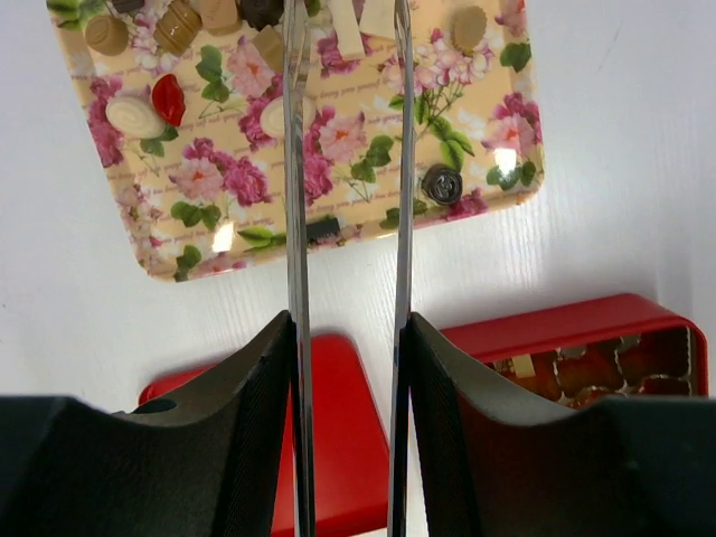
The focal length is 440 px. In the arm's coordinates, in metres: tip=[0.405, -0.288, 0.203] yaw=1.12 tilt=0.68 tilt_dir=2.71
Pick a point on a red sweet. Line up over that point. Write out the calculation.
Red sweet: pixel (168, 94)
Where the gripper would land: (355, 247)
Offset right in the picture: about -0.124 m
Offset up in the picture: about 0.104 m
Picture right, in the arm's axes = (cos(yaw), sin(yaw)) = (cos(1.12), sin(1.12)) = (0.436, 0.900)
Picture up, in the arm's axes = (-sin(yaw), cos(yaw)) = (-0.900, 0.436)
Move = offset right * picture right + offset up * picture up = -0.124 * (0.436, 0.900) + 0.104 * (-0.900, 0.436) = (-0.148, -0.066) m
Goal = tip + move = (0.405, -0.288) + (-0.148, -0.066) = (0.257, -0.354) m
Length of the move = sqrt((-0.148)^2 + (-0.066)^2) = 0.162 m
Lined up to begin with (within 0.02 m)? 0.162 >= 0.02, so no
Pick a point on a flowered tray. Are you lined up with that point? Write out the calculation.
Flowered tray: pixel (197, 189)
Where the gripper would land: (355, 247)
Offset right in the picture: about -0.114 m
Offset up in the picture: about 0.043 m
Picture right, in the arm's axes = (cos(yaw), sin(yaw)) = (cos(1.12), sin(1.12)) = (0.436, 0.900)
Picture up, in the arm's axes = (-sin(yaw), cos(yaw)) = (-0.900, 0.436)
Move = offset right * picture right + offset up * picture up = -0.114 * (0.436, 0.900) + 0.043 * (-0.900, 0.436) = (-0.088, -0.084) m
Goal = tip + move = (0.405, -0.288) + (-0.088, -0.084) = (0.317, -0.372) m
Length of the move = sqrt((-0.088)^2 + (-0.084)^2) = 0.122 m
Lined up (within 0.02 m)? 0.122 >= 0.02, so no
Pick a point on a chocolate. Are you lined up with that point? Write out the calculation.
Chocolate: pixel (105, 33)
Where the gripper would land: (355, 247)
Offset right in the picture: about -0.161 m
Offset up in the picture: about 0.143 m
Picture right, in the arm's axes = (cos(yaw), sin(yaw)) = (cos(1.12), sin(1.12)) = (0.436, 0.900)
Picture up, in the arm's axes = (-sin(yaw), cos(yaw)) = (-0.900, 0.436)
Move = offset right * picture right + offset up * picture up = -0.161 * (0.436, 0.900) + 0.143 * (-0.900, 0.436) = (-0.199, -0.083) m
Goal = tip + move = (0.405, -0.288) + (-0.199, -0.083) = (0.206, -0.371) m
Length of the move = sqrt((-0.199)^2 + (-0.083)^2) = 0.216 m
Lined up (within 0.02 m)? 0.216 >= 0.02, so no
